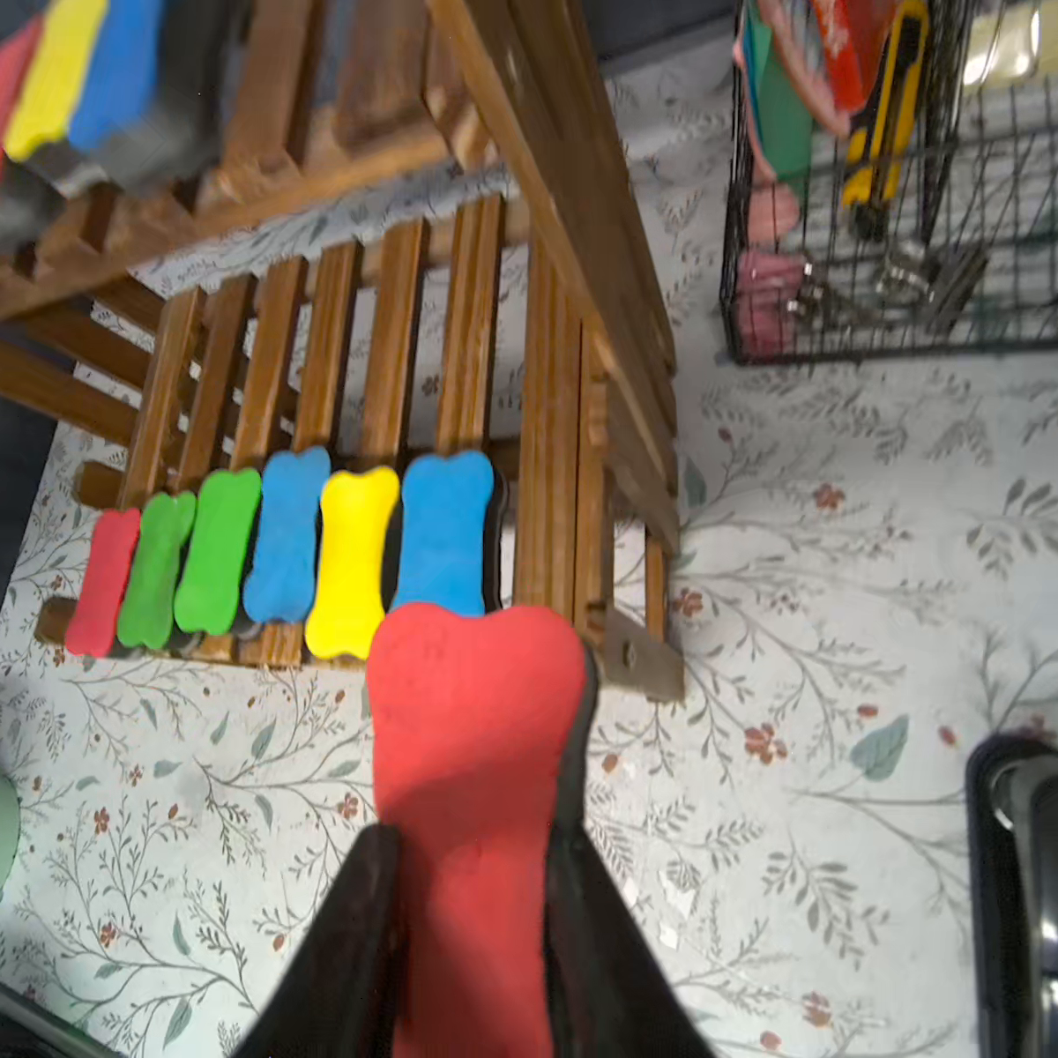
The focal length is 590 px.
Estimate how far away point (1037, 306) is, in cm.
30.9
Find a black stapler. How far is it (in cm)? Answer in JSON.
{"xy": [1055, 883], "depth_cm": 20.7}
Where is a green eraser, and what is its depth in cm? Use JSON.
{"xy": [209, 592], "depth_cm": 27.0}
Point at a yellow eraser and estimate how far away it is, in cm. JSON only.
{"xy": [361, 497], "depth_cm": 24.5}
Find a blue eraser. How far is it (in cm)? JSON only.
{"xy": [279, 589], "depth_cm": 25.3}
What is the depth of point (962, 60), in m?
0.345
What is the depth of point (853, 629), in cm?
30.7
